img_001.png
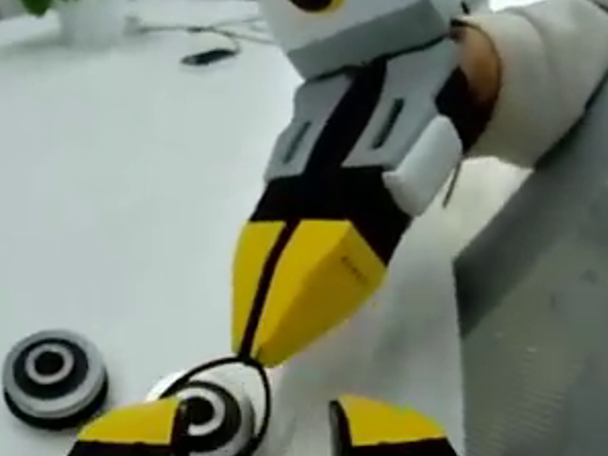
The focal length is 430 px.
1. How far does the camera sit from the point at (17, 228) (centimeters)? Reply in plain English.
Maybe 22.9 cm.
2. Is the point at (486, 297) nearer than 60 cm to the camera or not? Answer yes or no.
Yes.
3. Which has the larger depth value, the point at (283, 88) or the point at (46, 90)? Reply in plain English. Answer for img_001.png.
The point at (283, 88) lies farther out.
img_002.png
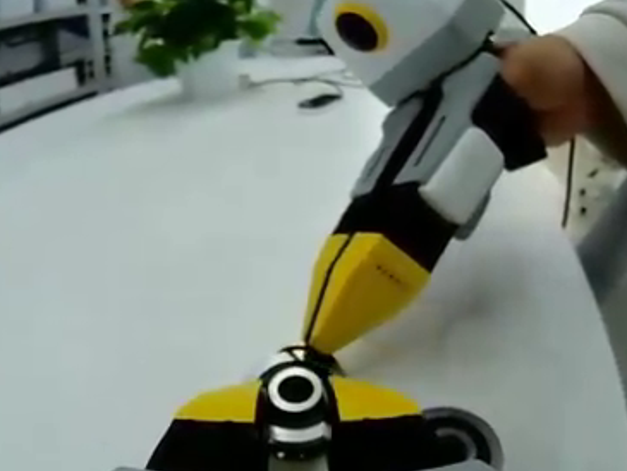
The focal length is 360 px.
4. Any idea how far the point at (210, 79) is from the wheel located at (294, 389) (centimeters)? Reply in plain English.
Approximately 73.1 cm.
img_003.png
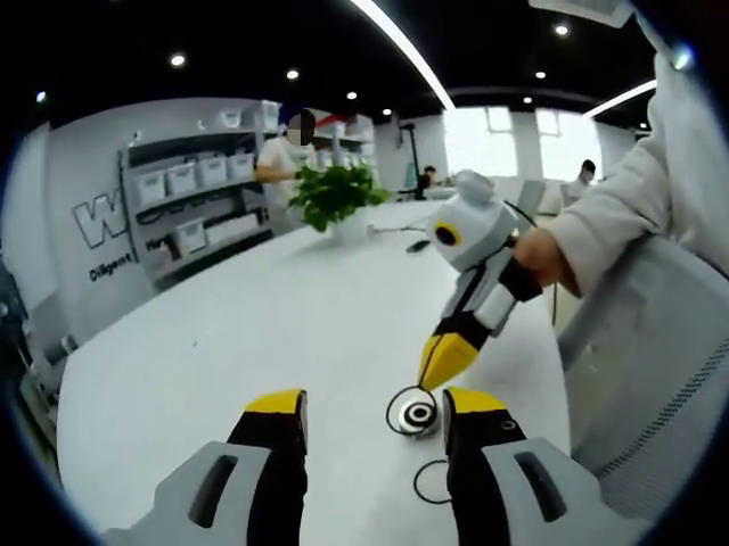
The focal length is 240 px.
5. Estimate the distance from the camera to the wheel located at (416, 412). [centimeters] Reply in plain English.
I'd estimate 19.9 cm.
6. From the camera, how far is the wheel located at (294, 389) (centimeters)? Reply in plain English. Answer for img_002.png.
Roughly 11.7 cm from the viewpoint.
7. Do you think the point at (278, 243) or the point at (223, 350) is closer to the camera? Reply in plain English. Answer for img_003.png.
the point at (223, 350)
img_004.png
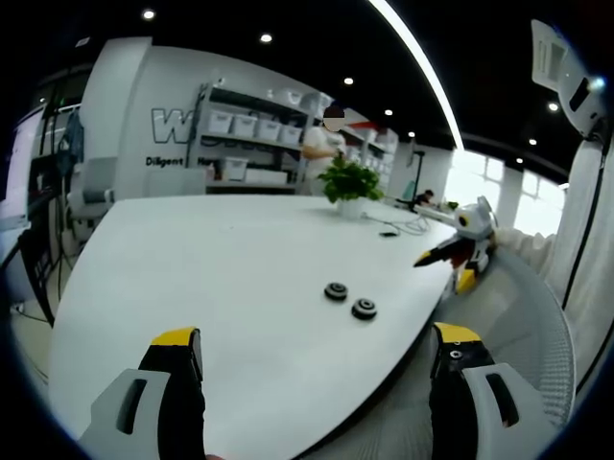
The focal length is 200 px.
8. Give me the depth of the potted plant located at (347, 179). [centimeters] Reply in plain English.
Roughly 97.0 cm.
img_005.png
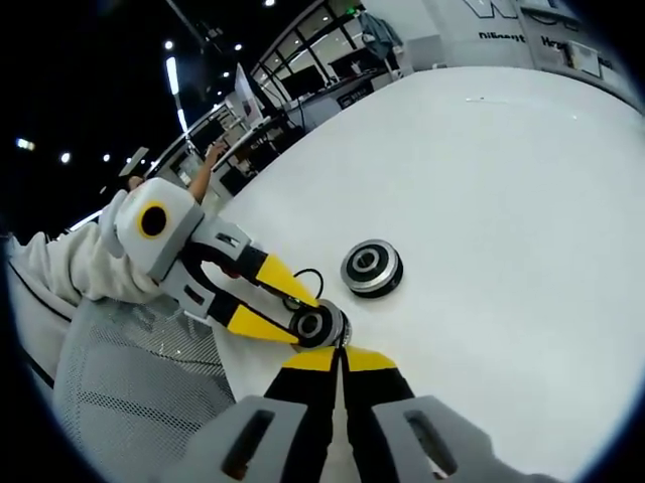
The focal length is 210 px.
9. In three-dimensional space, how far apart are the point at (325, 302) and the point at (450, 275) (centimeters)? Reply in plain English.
That's roughly 8.7 cm.
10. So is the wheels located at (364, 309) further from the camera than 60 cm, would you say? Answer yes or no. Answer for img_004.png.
No.
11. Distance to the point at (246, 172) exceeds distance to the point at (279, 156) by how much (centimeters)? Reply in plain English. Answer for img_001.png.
Around 15.6 cm deeper.
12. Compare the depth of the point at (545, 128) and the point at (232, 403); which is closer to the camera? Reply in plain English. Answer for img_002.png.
The point at (232, 403) is nearer.
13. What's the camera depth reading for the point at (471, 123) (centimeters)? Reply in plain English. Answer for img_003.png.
413.1 cm, roughly.
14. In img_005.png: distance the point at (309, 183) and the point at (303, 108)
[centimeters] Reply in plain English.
Somewhere around 218.8 cm.
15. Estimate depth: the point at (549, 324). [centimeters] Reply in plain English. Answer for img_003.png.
It's 29.8 cm away.
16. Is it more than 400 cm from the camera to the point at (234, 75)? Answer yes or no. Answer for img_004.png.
No.
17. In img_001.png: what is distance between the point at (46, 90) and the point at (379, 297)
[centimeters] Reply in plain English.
Around 45.6 cm.
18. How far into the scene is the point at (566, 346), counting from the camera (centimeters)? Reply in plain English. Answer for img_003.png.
It's 25.3 cm away.
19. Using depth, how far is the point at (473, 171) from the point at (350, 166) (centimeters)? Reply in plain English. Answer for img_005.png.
roughly 17.9 cm
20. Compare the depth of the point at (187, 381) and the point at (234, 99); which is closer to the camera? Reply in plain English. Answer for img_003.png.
It looks like the point at (187, 381) is nearer.
